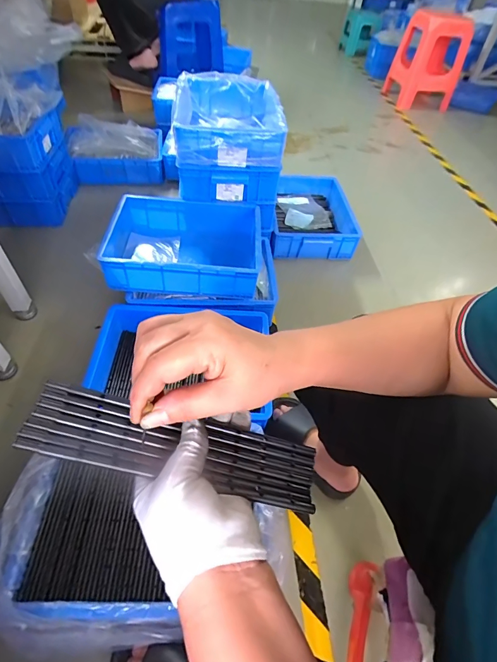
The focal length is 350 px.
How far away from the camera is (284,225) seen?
4.372 ft

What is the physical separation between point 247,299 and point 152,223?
16.90 inches

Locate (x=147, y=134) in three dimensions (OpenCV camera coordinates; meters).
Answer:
(-0.475, -0.927, 1.666)

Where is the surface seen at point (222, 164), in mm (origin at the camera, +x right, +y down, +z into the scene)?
(-75, -478, 1015)

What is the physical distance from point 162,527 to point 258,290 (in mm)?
832

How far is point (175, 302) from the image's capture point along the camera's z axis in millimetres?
949

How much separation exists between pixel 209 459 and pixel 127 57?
2758 millimetres

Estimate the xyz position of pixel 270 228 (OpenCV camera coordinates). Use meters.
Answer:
(0.072, -0.341, 1.175)

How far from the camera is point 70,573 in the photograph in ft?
1.857

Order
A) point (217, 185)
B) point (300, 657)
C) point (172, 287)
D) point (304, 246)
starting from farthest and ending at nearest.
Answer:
point (304, 246)
point (217, 185)
point (172, 287)
point (300, 657)

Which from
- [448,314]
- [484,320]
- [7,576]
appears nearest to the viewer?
[484,320]

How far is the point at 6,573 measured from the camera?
0.536 m

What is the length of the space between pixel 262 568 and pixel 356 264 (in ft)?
3.809

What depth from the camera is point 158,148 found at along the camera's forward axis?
1.565 meters

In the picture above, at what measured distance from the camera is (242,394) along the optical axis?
0.795ft

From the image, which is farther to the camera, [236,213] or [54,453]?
[236,213]

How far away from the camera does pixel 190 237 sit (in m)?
1.101

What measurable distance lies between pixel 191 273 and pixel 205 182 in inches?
13.49

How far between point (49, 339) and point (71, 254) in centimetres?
63.1

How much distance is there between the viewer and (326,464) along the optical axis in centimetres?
69.2

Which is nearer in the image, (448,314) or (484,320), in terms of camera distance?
(484,320)

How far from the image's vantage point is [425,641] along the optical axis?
1.369 ft

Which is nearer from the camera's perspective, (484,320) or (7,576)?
(484,320)
